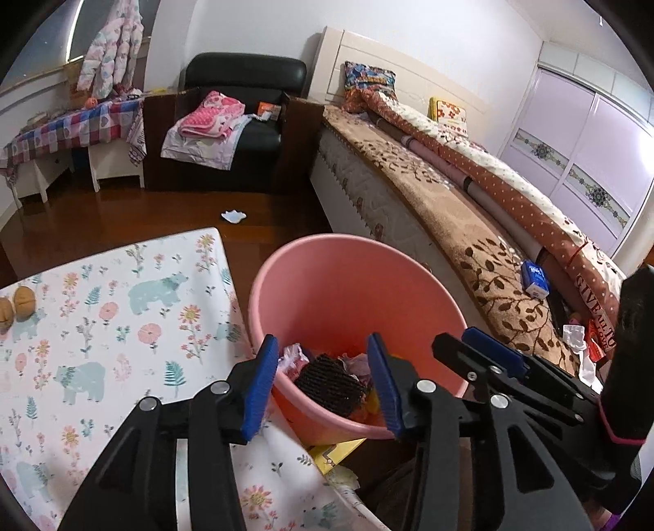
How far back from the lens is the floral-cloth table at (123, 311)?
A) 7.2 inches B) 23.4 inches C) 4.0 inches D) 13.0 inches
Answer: A)
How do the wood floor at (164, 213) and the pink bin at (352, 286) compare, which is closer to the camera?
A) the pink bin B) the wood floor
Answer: A)
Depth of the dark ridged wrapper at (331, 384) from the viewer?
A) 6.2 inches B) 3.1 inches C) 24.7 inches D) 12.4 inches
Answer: D)
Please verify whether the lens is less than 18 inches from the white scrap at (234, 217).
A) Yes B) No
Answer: B)
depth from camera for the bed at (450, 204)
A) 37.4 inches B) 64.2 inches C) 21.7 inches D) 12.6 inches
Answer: C)
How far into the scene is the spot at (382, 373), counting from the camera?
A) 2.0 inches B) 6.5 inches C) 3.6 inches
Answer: C)
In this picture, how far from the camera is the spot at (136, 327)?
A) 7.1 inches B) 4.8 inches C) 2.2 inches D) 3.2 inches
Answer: A)
